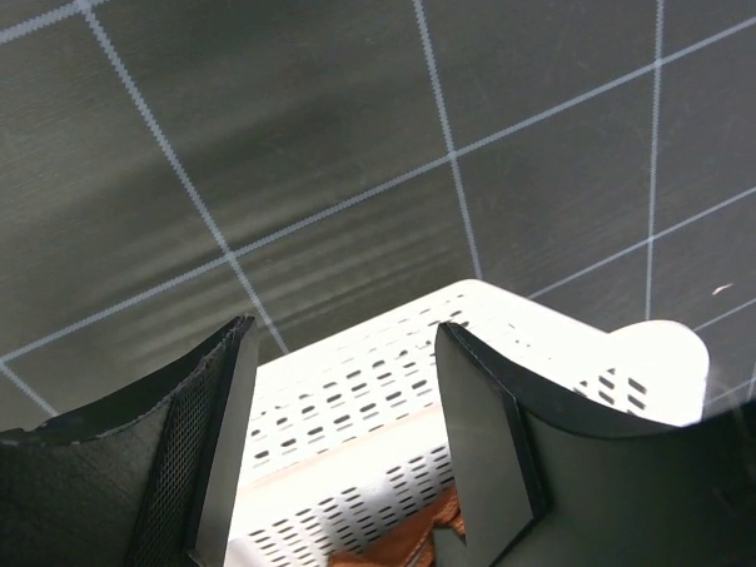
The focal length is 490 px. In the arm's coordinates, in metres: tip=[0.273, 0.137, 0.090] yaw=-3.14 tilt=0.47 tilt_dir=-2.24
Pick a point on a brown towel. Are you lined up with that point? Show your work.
Brown towel: pixel (407, 545)
Spot straight below the gripper: (292, 226)
Error right in the image: about 0.054 m
Error up in the image: about -0.213 m
Image right, in the arm's axes = (cos(yaw), sin(yaw)) = (cos(-3.14), sin(-3.14)) = (-1.000, -0.002)
Image up, in the arm's axes = (-sin(yaw), cos(yaw)) = (0.002, -1.000)
Move = error right * image right + error up * image up = 0.054 * (-1.000, -0.002) + (-0.213) * (0.002, -1.000) = (-0.054, 0.213) m
New position = tip + move = (0.273, 0.137) + (-0.054, 0.213) = (0.219, 0.350) m
Distance to move = sqrt((-0.054)^2 + 0.213^2) = 0.220 m
Lined up (within 0.02 m)? 0.220 >= 0.02, so no
